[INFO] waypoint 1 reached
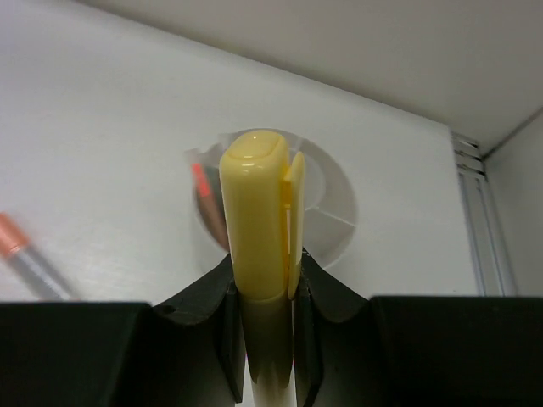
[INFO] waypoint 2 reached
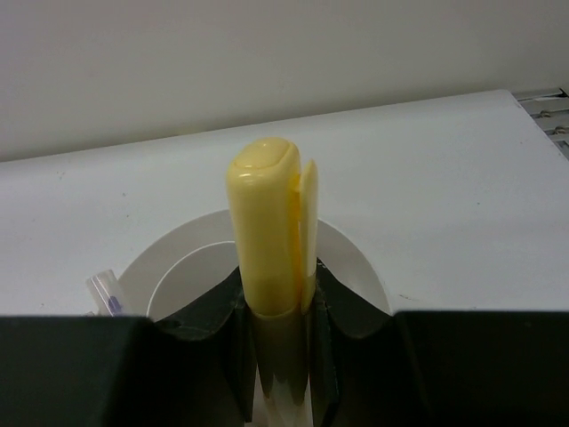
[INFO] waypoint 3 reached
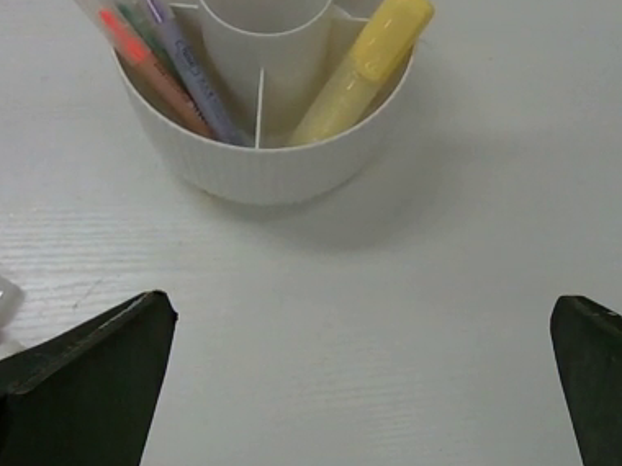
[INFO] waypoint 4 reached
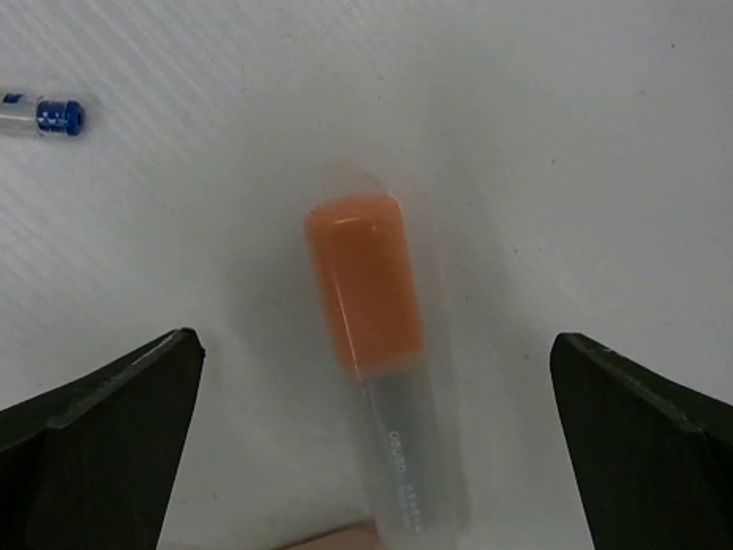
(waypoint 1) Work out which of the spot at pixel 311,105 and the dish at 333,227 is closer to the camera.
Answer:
dish at 333,227
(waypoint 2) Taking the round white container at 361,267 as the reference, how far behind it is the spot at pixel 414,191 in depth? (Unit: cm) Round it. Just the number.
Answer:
14
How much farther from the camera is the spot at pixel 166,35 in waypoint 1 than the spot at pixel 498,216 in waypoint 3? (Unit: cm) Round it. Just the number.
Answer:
11
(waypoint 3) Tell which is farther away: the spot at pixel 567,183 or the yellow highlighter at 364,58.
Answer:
spot at pixel 567,183
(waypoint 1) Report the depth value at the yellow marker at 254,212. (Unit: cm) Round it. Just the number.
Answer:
8
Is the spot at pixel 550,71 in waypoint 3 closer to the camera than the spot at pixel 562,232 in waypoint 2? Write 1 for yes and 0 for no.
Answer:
0
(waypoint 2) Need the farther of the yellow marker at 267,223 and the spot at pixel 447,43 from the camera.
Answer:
spot at pixel 447,43
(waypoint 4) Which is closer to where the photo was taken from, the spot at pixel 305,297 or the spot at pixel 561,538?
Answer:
spot at pixel 305,297
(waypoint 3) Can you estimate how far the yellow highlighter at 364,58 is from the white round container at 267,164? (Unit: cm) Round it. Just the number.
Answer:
7
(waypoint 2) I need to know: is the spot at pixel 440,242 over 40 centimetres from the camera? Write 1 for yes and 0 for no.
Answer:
0
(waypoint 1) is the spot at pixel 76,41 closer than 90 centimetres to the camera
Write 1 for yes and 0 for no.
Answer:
1
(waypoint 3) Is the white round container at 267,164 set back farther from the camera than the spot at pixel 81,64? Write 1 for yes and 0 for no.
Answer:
0
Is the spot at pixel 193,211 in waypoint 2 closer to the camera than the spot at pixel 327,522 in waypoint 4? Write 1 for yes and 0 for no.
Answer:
0
